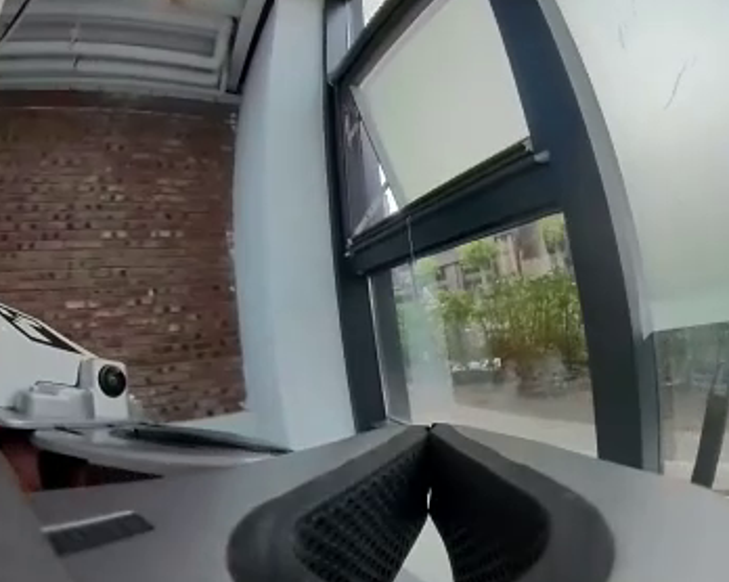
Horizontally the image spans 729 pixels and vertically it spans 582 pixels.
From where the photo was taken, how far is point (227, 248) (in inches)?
87.14

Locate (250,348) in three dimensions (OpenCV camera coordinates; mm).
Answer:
(-623, 313, 1728)

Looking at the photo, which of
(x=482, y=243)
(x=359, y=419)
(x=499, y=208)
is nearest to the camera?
(x=499, y=208)

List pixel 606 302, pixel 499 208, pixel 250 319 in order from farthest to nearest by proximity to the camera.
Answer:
pixel 250 319 > pixel 499 208 > pixel 606 302

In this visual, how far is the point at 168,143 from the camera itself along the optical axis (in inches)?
81.24

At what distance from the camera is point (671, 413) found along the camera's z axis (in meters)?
0.380

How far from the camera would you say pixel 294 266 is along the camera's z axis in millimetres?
1222

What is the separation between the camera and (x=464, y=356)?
874 mm

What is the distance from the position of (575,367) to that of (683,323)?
0.823 feet

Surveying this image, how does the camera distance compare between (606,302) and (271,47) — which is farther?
(271,47)

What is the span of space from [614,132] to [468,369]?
702 mm

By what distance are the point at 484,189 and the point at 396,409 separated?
2.974 feet

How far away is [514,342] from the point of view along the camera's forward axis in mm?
710

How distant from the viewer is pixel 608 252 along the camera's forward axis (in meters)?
0.383

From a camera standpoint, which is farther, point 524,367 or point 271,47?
point 271,47

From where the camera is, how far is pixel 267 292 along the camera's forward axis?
1.235 metres

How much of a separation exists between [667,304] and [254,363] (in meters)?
1.685

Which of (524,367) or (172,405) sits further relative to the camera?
(172,405)

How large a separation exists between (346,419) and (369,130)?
115.1 centimetres

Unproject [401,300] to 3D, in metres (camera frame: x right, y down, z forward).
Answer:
(0.128, 0.034, 1.124)

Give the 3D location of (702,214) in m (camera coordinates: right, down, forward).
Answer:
(0.514, -0.111, 0.307)

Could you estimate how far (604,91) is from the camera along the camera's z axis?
0.411 meters

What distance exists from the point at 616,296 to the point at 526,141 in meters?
0.340
